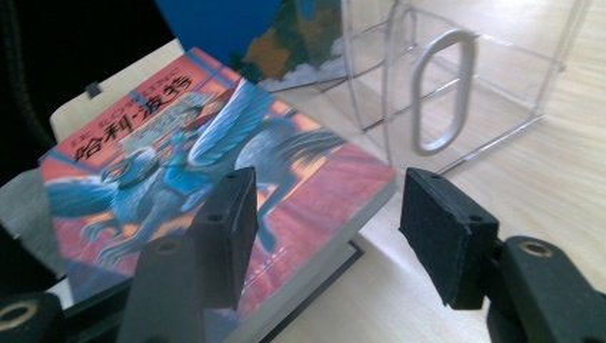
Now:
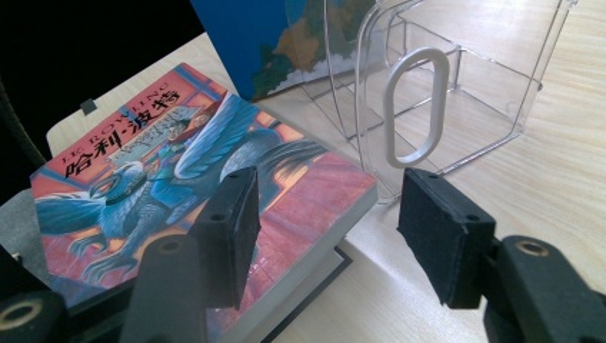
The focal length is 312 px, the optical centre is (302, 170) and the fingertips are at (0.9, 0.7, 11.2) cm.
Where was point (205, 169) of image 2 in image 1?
[219, 156]
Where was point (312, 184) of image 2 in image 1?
[331, 175]
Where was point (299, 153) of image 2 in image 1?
[317, 143]
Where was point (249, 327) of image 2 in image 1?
[267, 315]
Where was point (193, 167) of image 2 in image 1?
[207, 155]
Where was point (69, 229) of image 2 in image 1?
[81, 213]
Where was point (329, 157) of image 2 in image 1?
[348, 149]
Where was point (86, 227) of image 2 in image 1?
[99, 212]
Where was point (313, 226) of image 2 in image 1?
[333, 217]
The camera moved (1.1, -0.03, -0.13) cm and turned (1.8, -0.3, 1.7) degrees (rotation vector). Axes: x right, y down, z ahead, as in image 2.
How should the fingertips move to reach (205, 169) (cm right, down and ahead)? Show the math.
Match in image 1: (219, 156)
Lens distortion: small
Without the rotation = (219, 156) rotated by (-1.8, 0.3, -1.7) degrees = (221, 168)
Shift in x = 221 - 205 = 16 px
Pixels from centre = 221 - 302 = -81 px
Depth = (focal length * move right - pixels from centre * move ahead) / shift = (312 * 1.1 - (-81) * (-0.13)) / 16 = (343.2 - 10.53) / 16 = 332.67 / 16 = 20.8 cm
Right of the camera = (x - centre x) * depth / focal length = (205 - 302) * 20.8 / 312 = -6.5 cm
Down from the camera = (y - centre y) * depth / focal length = (169 - 170) * 20.8 / 312 = -0.1 cm
From the fingertips = (right, down, depth) - fingertips = (-6.5, -0.1, 20.8) - (0.9, 0.7, 11.2) = (-7.4, -0.8, 9.6) cm
Between the fingers? no
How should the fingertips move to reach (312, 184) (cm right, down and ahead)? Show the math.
Match in image 1: (331, 175)
Lens distortion: small
Without the rotation = (331, 175) rotated by (-1.8, 0.3, -1.7) degrees = (333, 184)
Shift in x = 333 - 312 = 21 px
Pixels from centre = 333 - 302 = 31 px
Depth = (focal length * move right - pixels from centre * move ahead) / shift = (312 * 1.1 - 31 * (-0.13)) / 21 = (343.2 - (-4.03)) / 21 = 347.23 / 21 = 16.5 cm
Right of the camera = (x - centre x) * depth / focal length = (312 - 302) * 16.5 / 312 = 0.5 cm
Down from the camera = (y - centre y) * depth / focal length = (184 - 170) * 16.5 / 312 = 0.7 cm
From the fingertips = (right, down, depth) - fingertips = (0.5, 0.7, 16.5) - (0.9, 0.7, 11.2) = (-0.4, 0.0, 5.3) cm
Between the fingers? no
